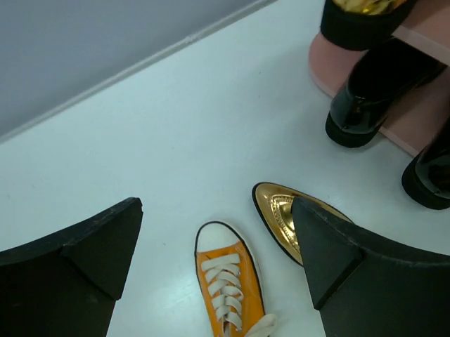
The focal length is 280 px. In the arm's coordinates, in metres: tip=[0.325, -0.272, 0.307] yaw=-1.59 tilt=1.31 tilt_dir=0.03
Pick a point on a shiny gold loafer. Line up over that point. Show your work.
Shiny gold loafer: pixel (272, 198)
Spot straight below the gripper: (254, 258)
Offset right in the image ≈ 0.031 m
Offset up in the image ≈ 0.078 m
Image right, in the arm's axes = (cos(yaw), sin(yaw)) = (cos(-1.59), sin(-1.59)) = (-0.019, -1.000)
Image up, in the arm's axes = (-sin(yaw), cos(yaw)) = (1.000, -0.019)
Move = offset right × image right + offset up × image up = 0.031 × (-0.019, -1.000) + 0.078 × (1.000, -0.019) = (0.077, -0.032) m
Goal = tip + move = (0.325, -0.272) + (0.077, -0.032) = (0.402, -0.304) m
Length of the move = √(0.077² + (-0.032)²) = 0.083 m
Lined up already (within 0.02 m)? 0.083 ≥ 0.02, so no
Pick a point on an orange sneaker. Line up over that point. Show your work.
Orange sneaker: pixel (226, 263)
Spot straight below the gripper: (254, 258)
Offset right in the image ≈ -0.037 m
Offset up in the image ≈ -0.008 m
Image right, in the arm's axes = (cos(yaw), sin(yaw)) = (cos(-1.59), sin(-1.59)) = (-0.019, -1.000)
Image up, in the arm's axes = (-sin(yaw), cos(yaw)) = (1.000, -0.019)
Move = offset right × image right + offset up × image up = -0.037 × (-0.019, -1.000) + (-0.008) × (1.000, -0.019) = (-0.007, 0.037) m
Goal = tip + move = (0.325, -0.272) + (-0.007, 0.037) = (0.318, -0.235) m
Length of the move = √((-0.007)² + 0.037²) = 0.038 m
Lined up already (within 0.02 m)? 0.038 ≥ 0.02, so no
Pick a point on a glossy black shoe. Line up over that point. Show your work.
Glossy black shoe: pixel (425, 178)
Spot straight below the gripper: (254, 258)
Offset right in the image ≈ 0.218 m
Offset up in the image ≈ 0.083 m
Image right, in the arm's axes = (cos(yaw), sin(yaw)) = (cos(-1.59), sin(-1.59)) = (-0.019, -1.000)
Image up, in the arm's axes = (-sin(yaw), cos(yaw)) = (1.000, -0.019)
Move = offset right × image right + offset up × image up = 0.218 × (-0.019, -1.000) + 0.083 × (1.000, -0.019) = (0.079, -0.220) m
Goal = tip + move = (0.325, -0.272) + (0.079, -0.220) = (0.404, -0.492) m
Length of the move = √(0.079² + (-0.220)²) = 0.234 m
Lined up already (within 0.02 m)? 0.234 ≥ 0.02, so no
